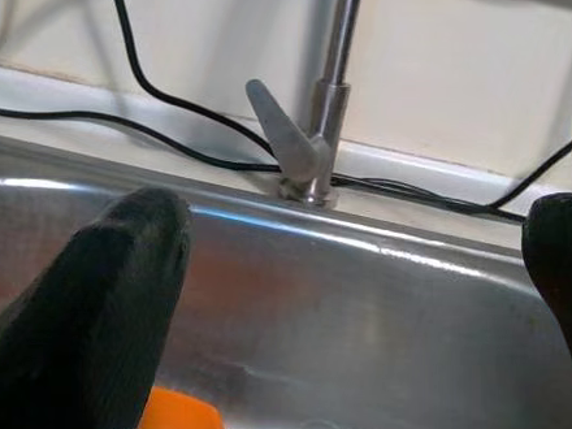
From where this photo was taken, how far away is pixel (134, 247)?
[A] 3.6 cm
[B] 5.3 cm
[C] 11.2 cm
[D] 7.7 cm
Answer:
[D] 7.7 cm
Work out how far pixel (492, 160) is from the camera's viewpoint.
[A] 26.2 cm
[B] 43.0 cm
Answer:
[B] 43.0 cm
Need depth of pixel (472, 142) from the camera.
[A] 91.1 cm
[B] 42.6 cm
[C] 19.9 cm
[D] 194.9 cm
Answer:
[B] 42.6 cm
From where this photo was taken, how far away is pixel (503, 103)?
[A] 19.0 cm
[B] 41.0 cm
[C] 190.5 cm
[D] 88.4 cm
Answer:
[B] 41.0 cm
From this vantage point, how far off is pixel (336, 164)?
[A] 65.0 cm
[B] 43.4 cm
[C] 97.4 cm
[D] 146.0 cm
Answer:
[B] 43.4 cm
Camera distance of pixel (380, 151)?
[A] 43.8 cm
[B] 69.9 cm
Answer:
[A] 43.8 cm
How far is pixel (492, 160) to pixel (336, 164)?
[A] 13.3 cm
[B] 6.9 cm
[C] 1.8 cm
[D] 3.5 cm
Answer:
[A] 13.3 cm
